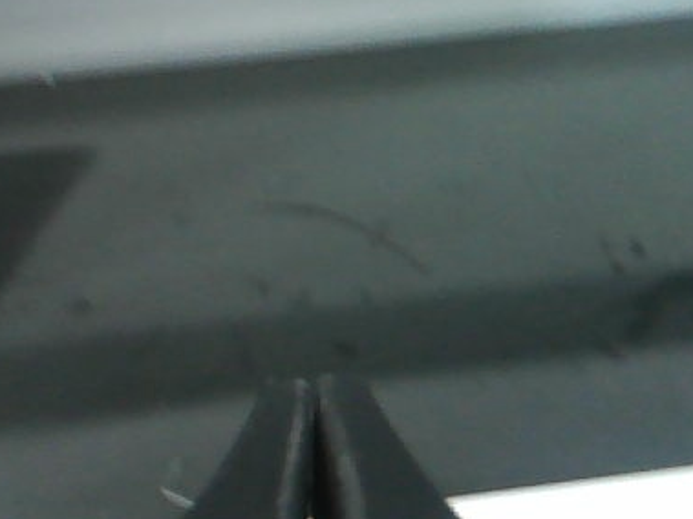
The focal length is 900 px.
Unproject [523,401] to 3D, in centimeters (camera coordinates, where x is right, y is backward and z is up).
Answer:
(7.9, -41.2, -6.3)

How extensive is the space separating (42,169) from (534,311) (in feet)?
1.40

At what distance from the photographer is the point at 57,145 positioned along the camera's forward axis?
76.2 centimetres

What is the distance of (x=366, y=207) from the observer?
609mm

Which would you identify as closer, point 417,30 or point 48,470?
point 48,470

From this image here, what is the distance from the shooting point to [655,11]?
102.5 cm

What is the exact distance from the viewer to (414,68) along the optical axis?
904 millimetres

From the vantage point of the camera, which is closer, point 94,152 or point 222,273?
point 222,273

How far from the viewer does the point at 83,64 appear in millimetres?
964

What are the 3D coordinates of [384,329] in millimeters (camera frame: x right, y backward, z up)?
(20, -471, -36)

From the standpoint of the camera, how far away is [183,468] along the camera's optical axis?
38.7 cm

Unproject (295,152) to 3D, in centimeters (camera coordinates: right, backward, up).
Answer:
(-4.0, -71.2, 8.5)

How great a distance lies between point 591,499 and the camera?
0.33 m

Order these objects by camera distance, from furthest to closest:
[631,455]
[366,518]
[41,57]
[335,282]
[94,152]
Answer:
1. [41,57]
2. [94,152]
3. [335,282]
4. [631,455]
5. [366,518]

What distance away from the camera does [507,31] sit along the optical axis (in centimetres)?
100.9

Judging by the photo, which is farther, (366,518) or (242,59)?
(242,59)

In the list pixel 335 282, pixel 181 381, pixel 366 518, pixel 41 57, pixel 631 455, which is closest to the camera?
pixel 366 518

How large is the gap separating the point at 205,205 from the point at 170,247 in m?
0.07

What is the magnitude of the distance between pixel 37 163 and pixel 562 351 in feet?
1.53

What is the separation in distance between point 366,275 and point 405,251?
3.6 cm

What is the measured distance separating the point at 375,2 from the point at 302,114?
0.24m

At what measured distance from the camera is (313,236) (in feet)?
1.88
